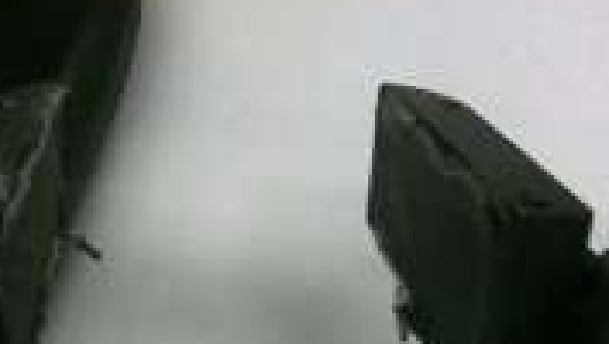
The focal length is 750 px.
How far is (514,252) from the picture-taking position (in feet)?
0.24

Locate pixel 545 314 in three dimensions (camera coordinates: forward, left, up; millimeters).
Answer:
(78, -22, -13)

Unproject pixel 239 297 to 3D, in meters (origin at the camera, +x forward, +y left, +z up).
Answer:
(0.143, 0.013, -0.023)

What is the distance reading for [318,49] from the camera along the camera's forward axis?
18.2 centimetres

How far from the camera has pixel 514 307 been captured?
77mm

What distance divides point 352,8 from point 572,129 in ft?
0.19

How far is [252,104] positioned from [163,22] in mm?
39

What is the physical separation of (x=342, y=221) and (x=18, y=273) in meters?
0.09

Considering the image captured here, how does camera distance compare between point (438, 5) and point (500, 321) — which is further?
point (438, 5)

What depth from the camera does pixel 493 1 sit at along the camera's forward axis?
0.19 metres

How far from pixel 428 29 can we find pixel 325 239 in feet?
0.21

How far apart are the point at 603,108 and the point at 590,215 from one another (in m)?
0.10

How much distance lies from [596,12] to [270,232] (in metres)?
0.09

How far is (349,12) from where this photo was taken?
7.45 inches

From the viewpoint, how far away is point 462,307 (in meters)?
0.08

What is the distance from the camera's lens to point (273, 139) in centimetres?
16.5

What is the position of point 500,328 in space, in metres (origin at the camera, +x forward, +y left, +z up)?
(0.078, -0.018, -0.015)

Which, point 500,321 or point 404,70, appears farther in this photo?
point 404,70

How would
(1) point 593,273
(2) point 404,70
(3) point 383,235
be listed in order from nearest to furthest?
1. (1) point 593,273
2. (3) point 383,235
3. (2) point 404,70

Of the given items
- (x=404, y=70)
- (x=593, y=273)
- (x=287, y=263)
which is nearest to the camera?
(x=593, y=273)

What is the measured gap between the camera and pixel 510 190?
0.253ft

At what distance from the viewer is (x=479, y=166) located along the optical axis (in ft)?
0.27
